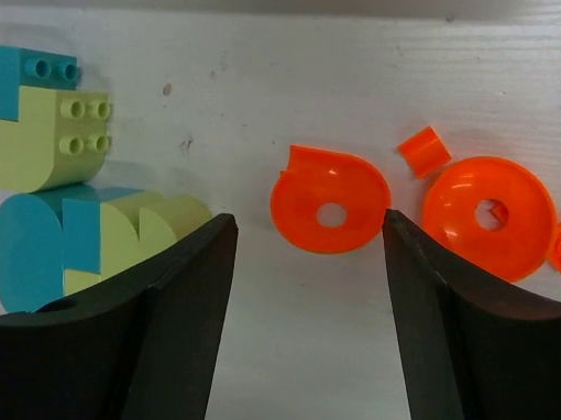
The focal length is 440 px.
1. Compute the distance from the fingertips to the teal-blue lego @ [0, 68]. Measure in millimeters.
Distance is 153 mm.
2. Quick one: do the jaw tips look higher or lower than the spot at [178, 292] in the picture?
The jaw tips are higher in the picture.
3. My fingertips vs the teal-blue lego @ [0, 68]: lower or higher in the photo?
The fingertips are lower in the photo.
